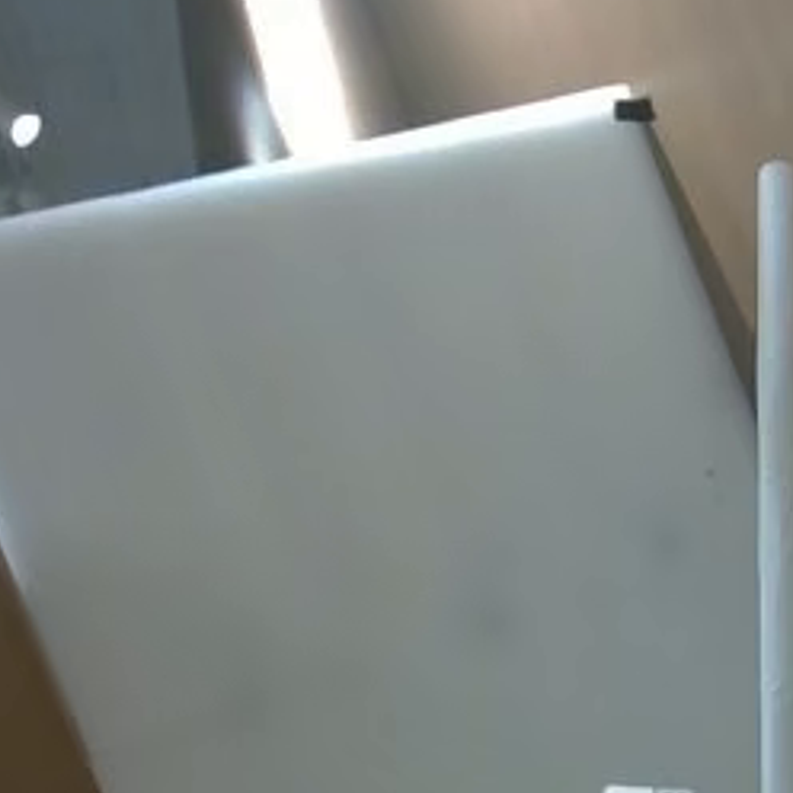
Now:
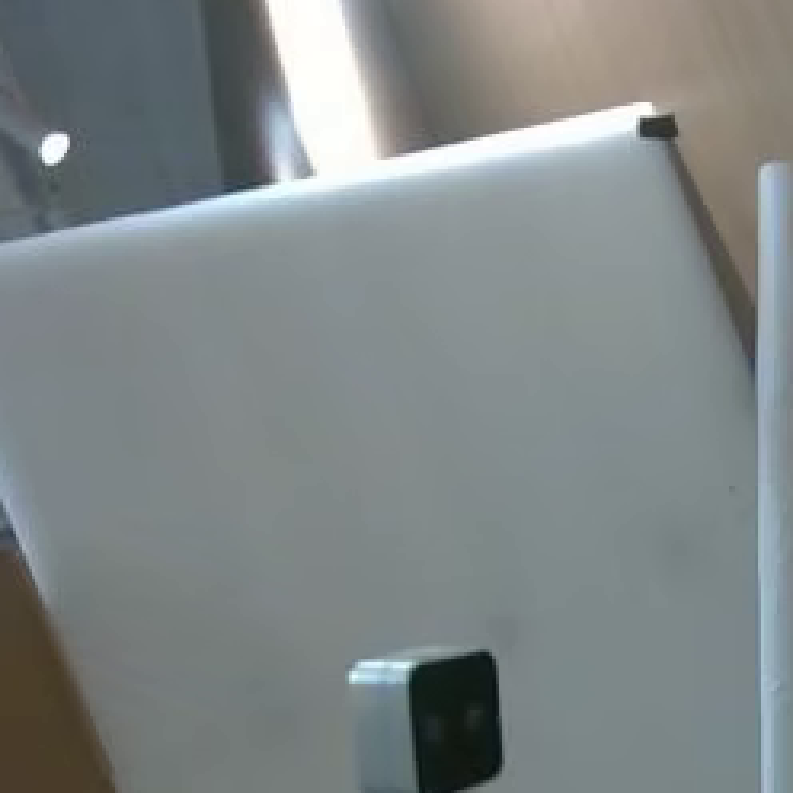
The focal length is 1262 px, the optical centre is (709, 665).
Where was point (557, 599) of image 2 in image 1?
[536, 583]
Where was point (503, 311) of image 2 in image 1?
[480, 295]
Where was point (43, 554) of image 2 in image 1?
[17, 538]
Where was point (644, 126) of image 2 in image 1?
[620, 108]
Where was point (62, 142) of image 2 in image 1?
[33, 123]
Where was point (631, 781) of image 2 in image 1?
[610, 765]
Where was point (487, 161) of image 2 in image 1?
[463, 143]
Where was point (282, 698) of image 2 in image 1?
[261, 683]
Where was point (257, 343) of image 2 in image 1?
[232, 327]
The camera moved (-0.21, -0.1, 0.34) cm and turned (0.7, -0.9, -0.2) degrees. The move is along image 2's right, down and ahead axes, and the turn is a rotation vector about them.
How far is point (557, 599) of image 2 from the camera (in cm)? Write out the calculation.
Same point in image 1: (536, 583)
Lens distortion: small
Without the rotation = (536, 583) rotated by (-0.7, 0.9, 0.2) degrees = (557, 598)
Disparity in y = 598 - 599 = -1 px, too small to triangulate
Estimated depth ≈ 89.9 cm
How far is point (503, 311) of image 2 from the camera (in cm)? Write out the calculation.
Same point in image 1: (480, 295)
Lens distortion: small
Without the rotation = (480, 295) rotated by (-0.7, 0.9, 0.2) degrees = (502, 312)
Disparity in x = 502 - 503 = -1 px, too small to triangulate
Estimated depth ≈ 89.3 cm
